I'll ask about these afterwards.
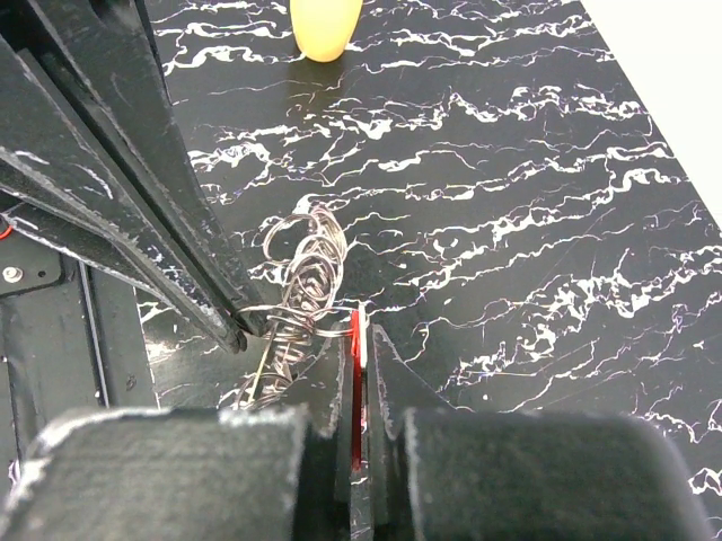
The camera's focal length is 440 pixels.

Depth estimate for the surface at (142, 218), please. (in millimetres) about 96 millimeters
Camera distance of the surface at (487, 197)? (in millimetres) about 519 millimeters
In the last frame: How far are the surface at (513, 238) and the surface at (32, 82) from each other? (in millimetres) about 486 millimeters
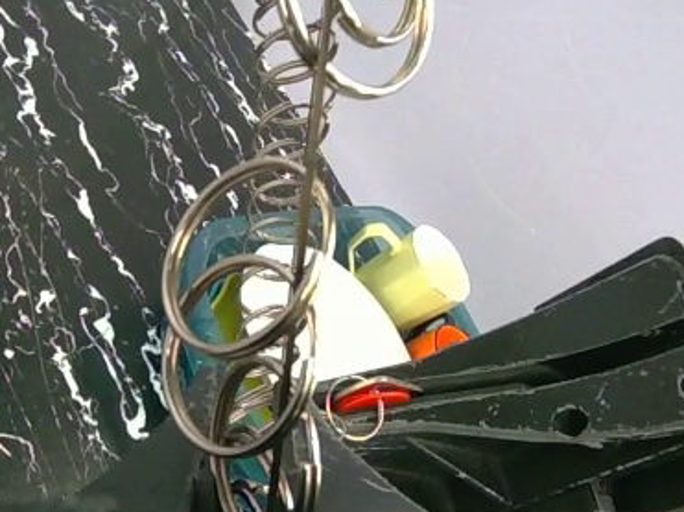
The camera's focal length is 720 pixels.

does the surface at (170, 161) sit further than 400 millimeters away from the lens yes
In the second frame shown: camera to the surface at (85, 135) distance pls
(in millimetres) about 599 millimeters
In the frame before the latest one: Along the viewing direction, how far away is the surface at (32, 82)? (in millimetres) about 81 millimeters
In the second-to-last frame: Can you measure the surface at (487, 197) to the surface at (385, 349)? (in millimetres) about 443 millimeters
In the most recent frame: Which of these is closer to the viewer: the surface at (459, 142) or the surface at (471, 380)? the surface at (471, 380)
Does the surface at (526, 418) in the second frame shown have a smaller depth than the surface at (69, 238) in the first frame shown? no
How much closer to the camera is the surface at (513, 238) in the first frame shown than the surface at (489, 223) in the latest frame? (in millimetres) 351 millimeters
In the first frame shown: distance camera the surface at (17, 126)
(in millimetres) about 82 millimeters
